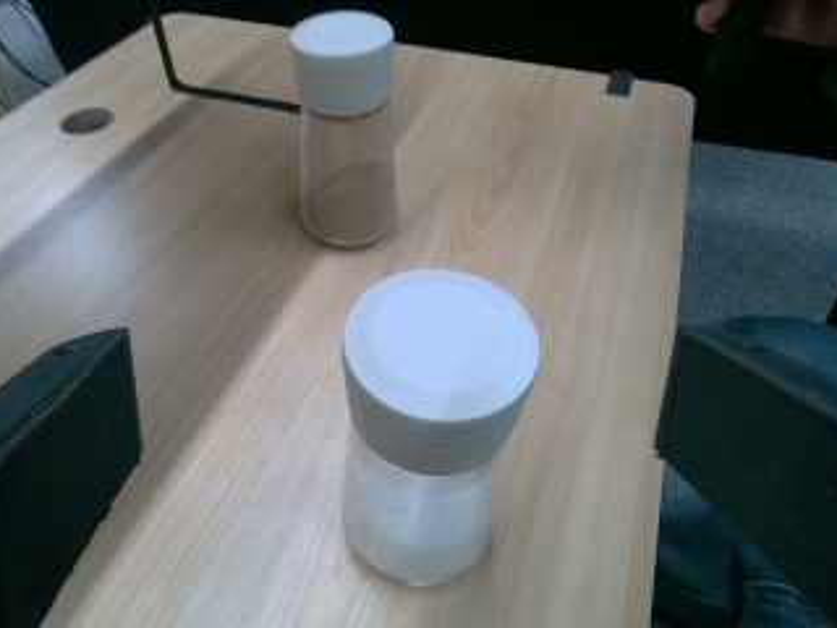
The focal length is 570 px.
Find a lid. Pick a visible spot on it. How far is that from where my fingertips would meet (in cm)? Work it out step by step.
Where the fingertips would meet: at (383, 352), depth ~ 11.4 cm
Lid: at (341, 40), depth ~ 34.5 cm
Ahead = object depth - fingertip depth = 34.5 - 11.4 = 23.1 cm
Right of the fingertips ~ -0.6 cm
Down from the fingertips ~ -17.5 cm
Total distance = sqrt(ahead**2 + right**2 + down**2) = sqrt(23.1**2 + (-0.6)**2 + (-17.5)**2) = 29.0 cm
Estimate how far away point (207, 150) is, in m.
0.54
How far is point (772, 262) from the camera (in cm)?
129.0
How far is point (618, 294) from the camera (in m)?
0.39
